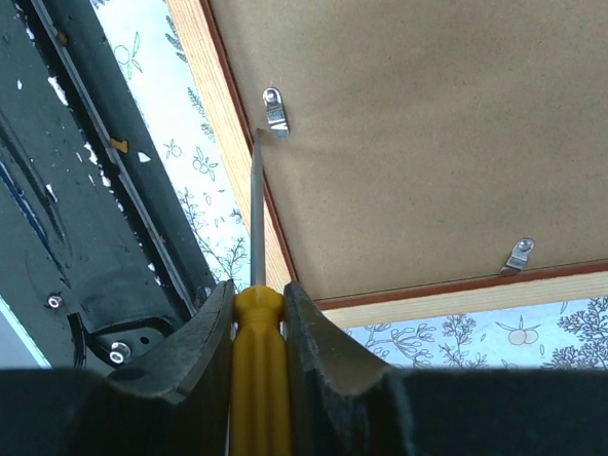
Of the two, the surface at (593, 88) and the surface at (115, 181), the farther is the surface at (115, 181).
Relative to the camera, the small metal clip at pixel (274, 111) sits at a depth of 20 cm.
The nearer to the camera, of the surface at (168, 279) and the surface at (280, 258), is the surface at (280, 258).
